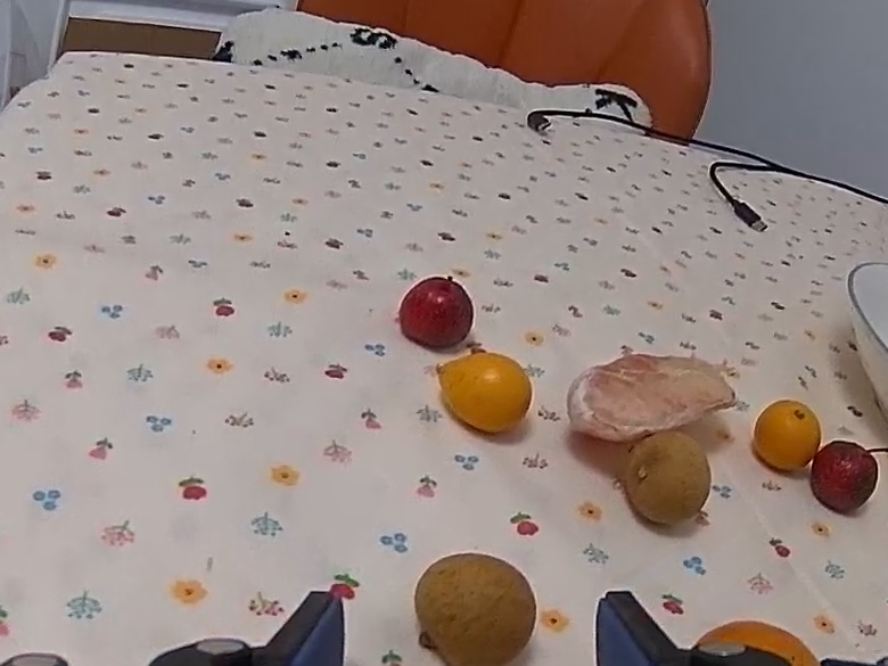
How wide should I open the fingers to get around the brown fruit near (473, 602), in centimetres? Round it.
3

Could you estimate how far the brown fruit near (473, 602) is from the camera, in centimetres? Round it.
18

width check, the small yellow fruit near (485, 386) vs 1 centimeter: is it wider
yes

